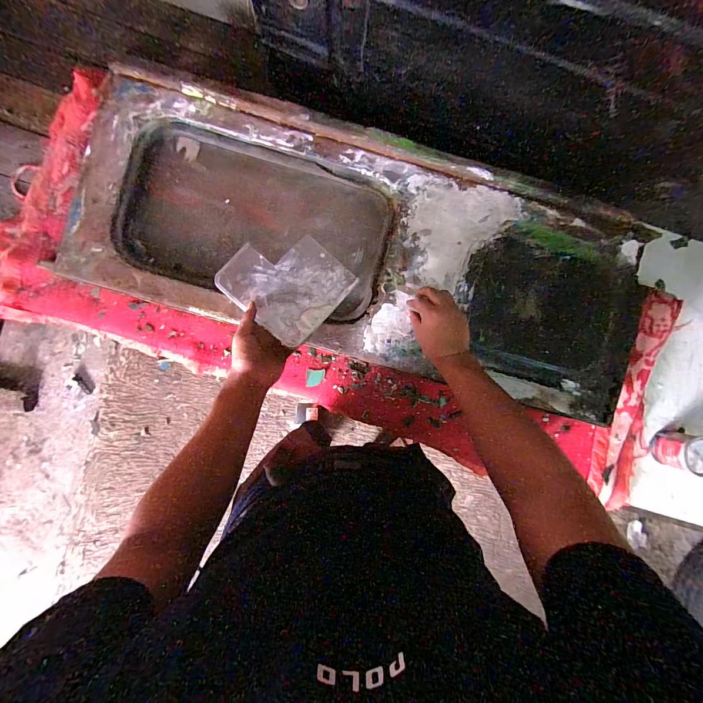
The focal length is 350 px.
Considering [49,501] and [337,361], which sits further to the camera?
[49,501]

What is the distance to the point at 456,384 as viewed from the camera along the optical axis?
0.49 metres

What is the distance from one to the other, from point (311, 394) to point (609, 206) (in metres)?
0.62

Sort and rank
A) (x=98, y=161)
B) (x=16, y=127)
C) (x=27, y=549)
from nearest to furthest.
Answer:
(x=98, y=161), (x=16, y=127), (x=27, y=549)

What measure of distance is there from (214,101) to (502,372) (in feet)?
2.21

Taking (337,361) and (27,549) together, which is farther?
(27,549)

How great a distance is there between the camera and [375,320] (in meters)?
0.60

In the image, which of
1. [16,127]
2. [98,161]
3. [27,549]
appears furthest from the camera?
[27,549]

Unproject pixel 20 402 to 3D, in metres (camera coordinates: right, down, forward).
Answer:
(-1.260, 0.194, 1.318)

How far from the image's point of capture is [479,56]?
0.50 metres

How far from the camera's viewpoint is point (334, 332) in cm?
59.7

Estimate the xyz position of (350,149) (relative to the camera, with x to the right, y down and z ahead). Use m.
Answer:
(-0.002, -0.347, 0.593)

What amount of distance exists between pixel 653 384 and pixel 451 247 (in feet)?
1.64

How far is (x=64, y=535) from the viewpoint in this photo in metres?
1.28

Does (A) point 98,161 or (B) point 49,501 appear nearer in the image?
(A) point 98,161

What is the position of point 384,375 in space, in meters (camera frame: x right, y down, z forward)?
(0.062, 0.046, 0.658)

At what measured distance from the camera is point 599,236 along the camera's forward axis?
61.8 centimetres

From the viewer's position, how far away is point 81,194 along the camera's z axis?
0.57m

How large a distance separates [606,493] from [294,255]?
2.371ft

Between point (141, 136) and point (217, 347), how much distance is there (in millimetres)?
372

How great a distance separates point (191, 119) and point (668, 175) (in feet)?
2.61

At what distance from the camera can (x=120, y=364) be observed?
1270mm

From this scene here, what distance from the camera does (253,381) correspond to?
0.48m
